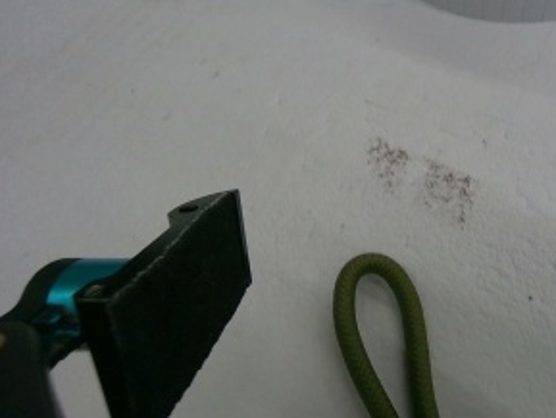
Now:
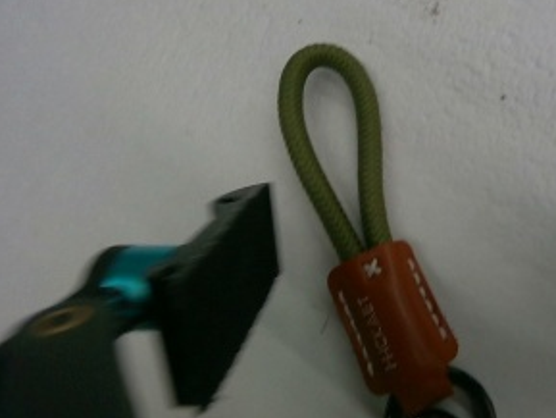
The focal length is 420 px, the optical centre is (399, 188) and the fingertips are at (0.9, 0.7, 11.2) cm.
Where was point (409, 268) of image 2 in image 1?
out of view
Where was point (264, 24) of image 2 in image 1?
[309, 227]
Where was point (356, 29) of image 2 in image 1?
[394, 234]
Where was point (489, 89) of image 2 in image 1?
[517, 290]
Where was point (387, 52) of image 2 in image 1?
[423, 256]
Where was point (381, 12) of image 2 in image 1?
[415, 219]
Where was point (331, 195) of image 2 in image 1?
[379, 385]
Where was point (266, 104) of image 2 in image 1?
[315, 306]
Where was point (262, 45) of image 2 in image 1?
[308, 247]
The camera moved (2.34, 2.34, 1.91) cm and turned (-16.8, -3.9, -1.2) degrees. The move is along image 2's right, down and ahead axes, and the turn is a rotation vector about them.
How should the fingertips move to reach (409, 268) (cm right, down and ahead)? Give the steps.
In image 1: out of view, so can't triangulate
Depth by eye ≈ 10.9 cm
Right of the camera = (x − centre x) × depth ÷ focal length = (409 − 399) × 10.9 ÷ 420 = 0.3 cm
Down from the camera = (y − centre y) × depth ÷ focal length = (268 − 188) × 10.9 ÷ 420 = 2.1 cm
Offset = (right, down, depth) − fingertips = (0.3, 2.1, 10.9) − (0.9, 0.7, 11.2) = (-0.6, 1.4, -0.3) cm
Would the fingertips close on that exact spot? maybe
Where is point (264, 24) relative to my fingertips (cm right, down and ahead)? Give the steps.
In image 1: (309, 227)
Lens distortion: small
Without the rotation = (309, 227) rotated by (16.8, 3.9, 1.2) degrees = (338, 101)
Parallax in y = 101 − 24 = 77 px
Pixels from centre = 101 − 188 = -87 px
Depth = (focal length × move down − pixels from centre × move ahead) ÷ parallax = (420 × 2.34 − (-87) × 1.91) ÷ 77 = (982.8 − (-166.17)) ÷ 77 = 1148.97 ÷ 77 = 14.9 cm
Right of the camera = (x − centre x) × depth ÷ focal length = (264 − 399) × 14.9 ÷ 420 = -4.8 cm
Down from the camera = (y − centre y) × depth ÷ focal length = (24 − 188) × 14.9 ÷ 420 = -5.8 cm
Offset = (right, down, depth) − fingertips = (-4.8, -5.8, 14.9) − (0.9, 0.7, 11.2) = (-5.7, -6.5, 3.7) cm
Would the fingertips close on that exact spot? no
